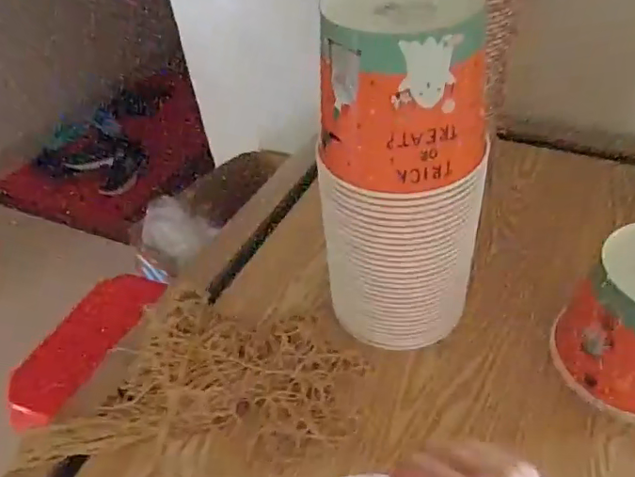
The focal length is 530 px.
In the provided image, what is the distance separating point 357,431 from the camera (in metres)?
0.529

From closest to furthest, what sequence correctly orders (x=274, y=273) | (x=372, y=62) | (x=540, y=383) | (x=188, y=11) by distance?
1. (x=372, y=62)
2. (x=540, y=383)
3. (x=274, y=273)
4. (x=188, y=11)

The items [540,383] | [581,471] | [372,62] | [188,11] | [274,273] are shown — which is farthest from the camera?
[188,11]

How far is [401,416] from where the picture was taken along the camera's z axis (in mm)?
545

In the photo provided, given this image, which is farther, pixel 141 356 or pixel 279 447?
pixel 141 356

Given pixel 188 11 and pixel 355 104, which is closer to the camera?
pixel 355 104

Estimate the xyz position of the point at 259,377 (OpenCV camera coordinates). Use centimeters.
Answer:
(-6.1, 14.7, 55.6)

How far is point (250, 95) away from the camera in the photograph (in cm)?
140.1

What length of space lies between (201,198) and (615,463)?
3.234 ft

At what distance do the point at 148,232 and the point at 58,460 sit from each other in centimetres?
63.0

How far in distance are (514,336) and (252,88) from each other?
3.354ft

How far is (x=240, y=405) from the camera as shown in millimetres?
547

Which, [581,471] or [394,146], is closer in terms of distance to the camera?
[394,146]

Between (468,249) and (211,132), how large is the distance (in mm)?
1011

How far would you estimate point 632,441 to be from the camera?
0.491 meters

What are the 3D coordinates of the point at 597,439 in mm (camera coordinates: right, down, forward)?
(278, 200, 501)

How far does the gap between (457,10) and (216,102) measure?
108.3cm

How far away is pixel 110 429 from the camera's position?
0.542m

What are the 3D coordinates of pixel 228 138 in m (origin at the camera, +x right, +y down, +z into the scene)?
(-0.237, -0.265, 1.435)

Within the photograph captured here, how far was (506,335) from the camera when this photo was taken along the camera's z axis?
0.604 metres

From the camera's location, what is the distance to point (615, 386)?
1.660 ft

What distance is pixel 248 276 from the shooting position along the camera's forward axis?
689mm

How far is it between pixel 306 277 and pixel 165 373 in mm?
217
